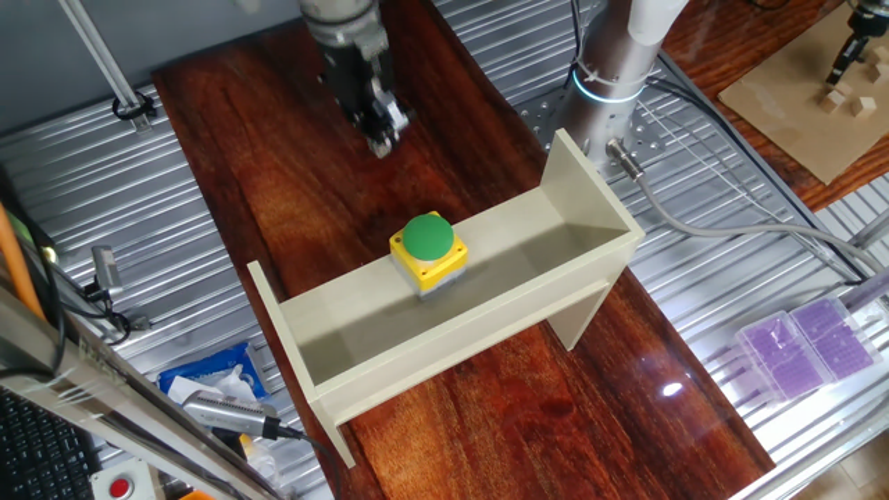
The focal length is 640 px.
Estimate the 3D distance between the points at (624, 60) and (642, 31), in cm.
6.5
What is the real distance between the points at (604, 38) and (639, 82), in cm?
11.5
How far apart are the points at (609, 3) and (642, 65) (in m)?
0.126
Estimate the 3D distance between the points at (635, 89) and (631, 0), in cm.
20.1
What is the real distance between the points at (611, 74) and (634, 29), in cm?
9.9
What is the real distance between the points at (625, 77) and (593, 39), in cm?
8.0
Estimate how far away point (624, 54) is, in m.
0.984
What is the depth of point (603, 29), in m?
0.977
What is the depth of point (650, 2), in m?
0.876
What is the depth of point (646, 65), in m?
1.022
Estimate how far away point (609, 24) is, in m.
0.962
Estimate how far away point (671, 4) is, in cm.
90.6
